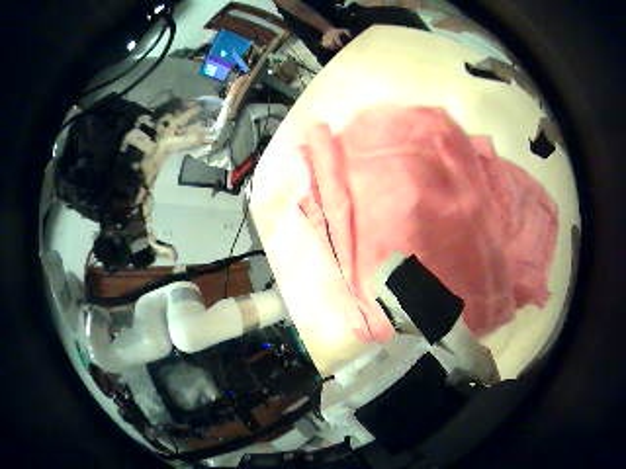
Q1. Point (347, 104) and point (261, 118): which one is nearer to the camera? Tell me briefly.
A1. Closer: point (347, 104)

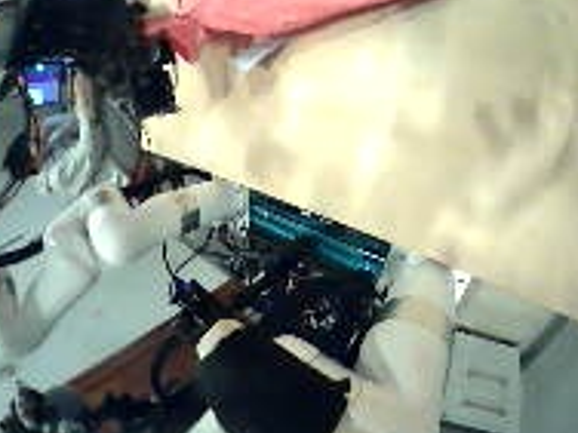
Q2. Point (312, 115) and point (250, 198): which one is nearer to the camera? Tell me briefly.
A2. Closer: point (312, 115)

